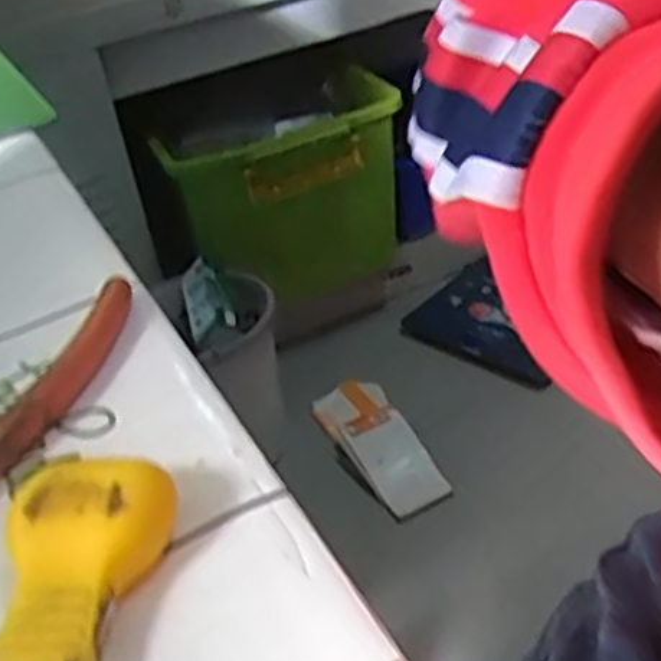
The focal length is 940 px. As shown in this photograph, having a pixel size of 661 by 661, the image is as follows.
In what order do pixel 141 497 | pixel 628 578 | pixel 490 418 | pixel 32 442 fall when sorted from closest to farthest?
pixel 141 497 → pixel 32 442 → pixel 628 578 → pixel 490 418

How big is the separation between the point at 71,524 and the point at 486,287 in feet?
4.38

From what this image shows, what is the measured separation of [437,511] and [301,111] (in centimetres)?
60.0

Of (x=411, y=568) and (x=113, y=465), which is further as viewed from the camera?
(x=411, y=568)

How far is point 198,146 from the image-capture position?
4.278 ft

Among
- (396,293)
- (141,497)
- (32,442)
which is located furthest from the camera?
(396,293)

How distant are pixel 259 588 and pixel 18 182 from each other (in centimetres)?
25.7

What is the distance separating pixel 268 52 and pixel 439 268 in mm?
466

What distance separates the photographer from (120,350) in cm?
29.0

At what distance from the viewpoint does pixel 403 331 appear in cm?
152.6

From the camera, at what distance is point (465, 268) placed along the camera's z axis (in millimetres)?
1567

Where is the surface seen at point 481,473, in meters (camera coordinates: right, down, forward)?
(0.197, 0.185, 1.229)

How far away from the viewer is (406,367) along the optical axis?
1.53 meters

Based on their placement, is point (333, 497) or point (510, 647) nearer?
point (510, 647)

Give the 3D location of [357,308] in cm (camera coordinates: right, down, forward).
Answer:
(4.4, -3.5, 150.2)

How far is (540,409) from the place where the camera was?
128.5 cm

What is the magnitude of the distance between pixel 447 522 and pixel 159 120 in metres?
0.64

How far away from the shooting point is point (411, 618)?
3.468ft

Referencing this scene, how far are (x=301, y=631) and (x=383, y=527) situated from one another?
100.4cm

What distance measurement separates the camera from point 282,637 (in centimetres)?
20.3

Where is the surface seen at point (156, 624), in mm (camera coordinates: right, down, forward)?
(-37, 63, 210)

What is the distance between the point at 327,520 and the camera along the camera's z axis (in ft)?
3.90

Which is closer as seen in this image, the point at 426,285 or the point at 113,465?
the point at 113,465
